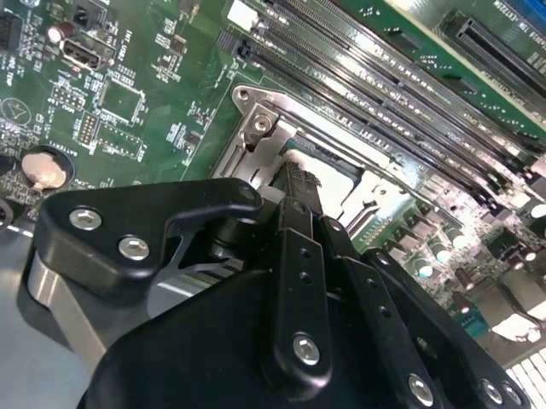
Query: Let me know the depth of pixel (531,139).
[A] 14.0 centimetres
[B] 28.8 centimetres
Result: A
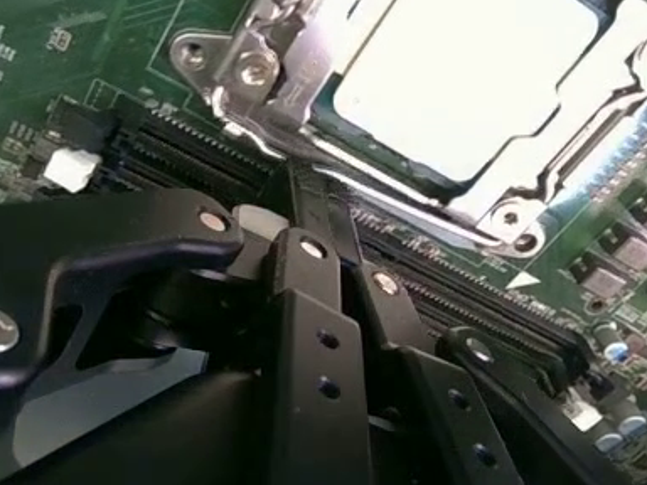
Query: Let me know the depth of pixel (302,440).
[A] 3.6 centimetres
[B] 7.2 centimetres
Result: B
